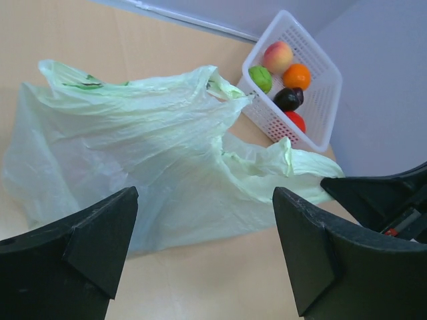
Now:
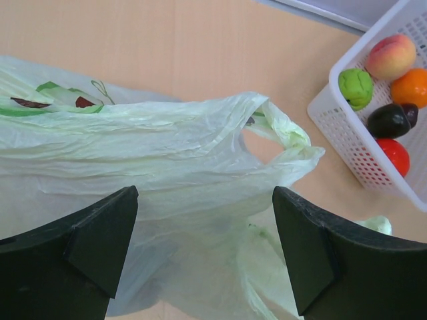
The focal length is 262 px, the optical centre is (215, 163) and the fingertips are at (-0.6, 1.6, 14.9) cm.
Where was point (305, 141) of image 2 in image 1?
[241, 95]
